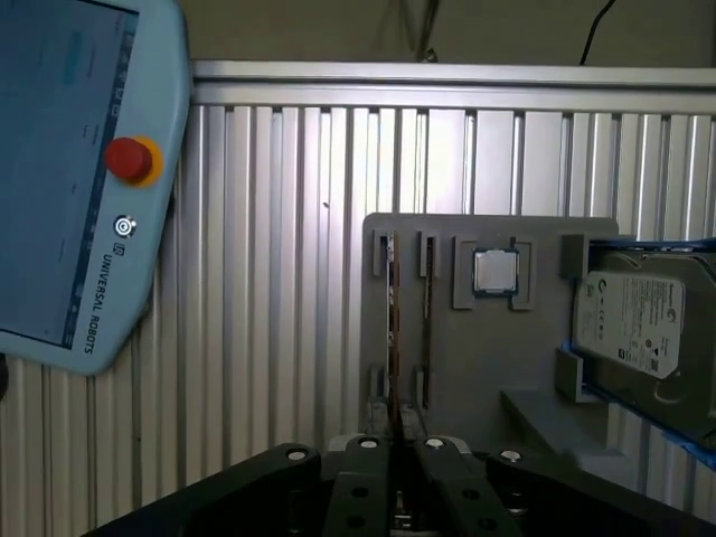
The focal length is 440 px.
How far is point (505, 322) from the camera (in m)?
0.36
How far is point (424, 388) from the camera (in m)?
0.35
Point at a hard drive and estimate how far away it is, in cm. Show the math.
Location: (644, 302)
Edge pixels: (643, 245), (643, 415)
Apparent span = 415 − 245 = 170 px
Physical span ≈ 10.3 cm
Depth = focal length × physical span / apparent span = 440 × 10.3 / 170 = 26.7 cm
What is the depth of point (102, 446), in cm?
37.9
